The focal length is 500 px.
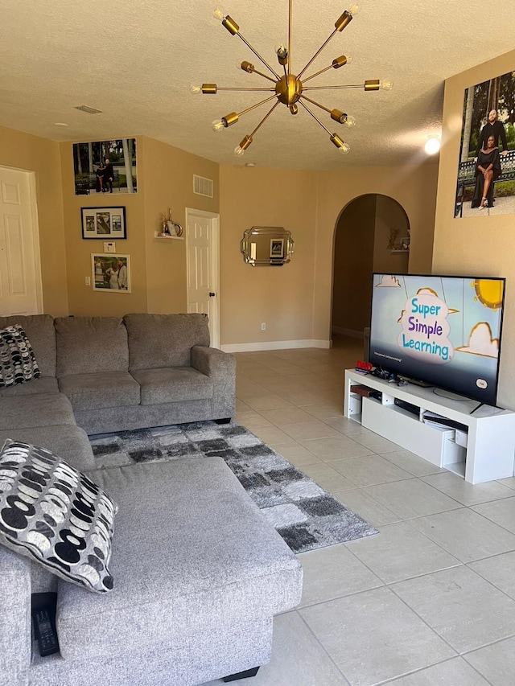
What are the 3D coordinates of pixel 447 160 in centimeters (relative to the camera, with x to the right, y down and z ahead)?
(139, -133, 361)

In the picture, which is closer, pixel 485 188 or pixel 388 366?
pixel 485 188

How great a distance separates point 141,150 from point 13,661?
5.00 m

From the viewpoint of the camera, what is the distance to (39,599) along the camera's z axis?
1462mm

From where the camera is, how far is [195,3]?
8.52 ft

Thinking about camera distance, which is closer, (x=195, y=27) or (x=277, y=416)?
(x=195, y=27)

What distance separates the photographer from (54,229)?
567cm

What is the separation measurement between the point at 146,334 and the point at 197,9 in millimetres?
2493

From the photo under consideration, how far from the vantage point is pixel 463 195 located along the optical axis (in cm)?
347

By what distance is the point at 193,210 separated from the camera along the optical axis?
6.27 metres

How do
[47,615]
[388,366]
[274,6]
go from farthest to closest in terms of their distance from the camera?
[388,366] → [274,6] → [47,615]

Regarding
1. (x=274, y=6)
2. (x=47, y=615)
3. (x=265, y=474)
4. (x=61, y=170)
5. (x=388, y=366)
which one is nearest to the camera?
(x=47, y=615)

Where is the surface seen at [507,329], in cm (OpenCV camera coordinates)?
(161, -9, 319)

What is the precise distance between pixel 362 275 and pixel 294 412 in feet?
15.7

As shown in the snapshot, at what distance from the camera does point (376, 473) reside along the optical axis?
126 inches

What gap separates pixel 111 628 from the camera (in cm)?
136

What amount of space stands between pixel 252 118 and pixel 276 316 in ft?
10.9

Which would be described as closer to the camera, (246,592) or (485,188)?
(246,592)

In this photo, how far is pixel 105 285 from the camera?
5.72 meters

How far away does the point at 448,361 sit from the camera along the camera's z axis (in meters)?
3.34

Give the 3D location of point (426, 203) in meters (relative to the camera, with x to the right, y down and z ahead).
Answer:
(2.21, -1.83, 6.49)

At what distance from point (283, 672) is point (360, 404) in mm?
2865

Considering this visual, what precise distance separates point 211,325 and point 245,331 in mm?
556
